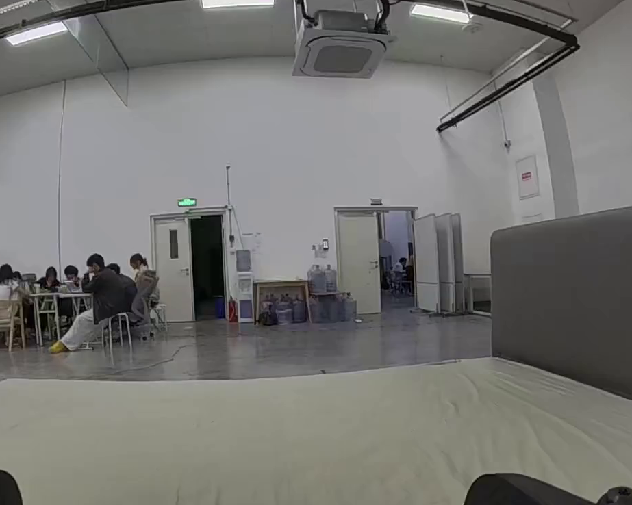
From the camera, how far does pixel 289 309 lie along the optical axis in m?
6.704

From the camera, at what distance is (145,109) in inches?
277.16

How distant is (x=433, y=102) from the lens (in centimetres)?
824.8

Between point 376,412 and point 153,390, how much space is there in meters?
0.714

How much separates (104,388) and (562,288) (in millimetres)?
1548

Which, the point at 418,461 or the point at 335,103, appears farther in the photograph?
the point at 335,103

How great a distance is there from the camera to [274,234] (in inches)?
292.78

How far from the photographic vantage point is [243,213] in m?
7.342

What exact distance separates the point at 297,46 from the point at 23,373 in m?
4.622

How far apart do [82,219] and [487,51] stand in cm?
916.7

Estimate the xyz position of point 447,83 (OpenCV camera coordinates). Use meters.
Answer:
(3.139, -3.907, 8.337)

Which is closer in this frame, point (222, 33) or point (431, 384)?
point (431, 384)

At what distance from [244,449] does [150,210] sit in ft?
23.143

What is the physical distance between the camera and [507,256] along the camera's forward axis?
139.3 cm

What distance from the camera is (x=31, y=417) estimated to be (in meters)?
0.796

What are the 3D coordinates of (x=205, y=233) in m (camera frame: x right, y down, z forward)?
(-2.179, -0.393, 7.479)

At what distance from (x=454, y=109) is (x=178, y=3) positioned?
5.781m

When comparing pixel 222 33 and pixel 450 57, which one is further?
pixel 450 57

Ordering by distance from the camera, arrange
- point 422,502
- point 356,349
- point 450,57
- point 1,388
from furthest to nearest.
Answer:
point 450,57, point 356,349, point 1,388, point 422,502

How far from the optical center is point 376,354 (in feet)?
14.029

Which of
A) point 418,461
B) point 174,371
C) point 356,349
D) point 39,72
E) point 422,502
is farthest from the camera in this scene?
point 39,72

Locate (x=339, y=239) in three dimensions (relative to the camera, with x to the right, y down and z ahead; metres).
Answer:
(0.463, -0.265, 7.682)

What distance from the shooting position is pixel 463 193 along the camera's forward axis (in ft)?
27.136
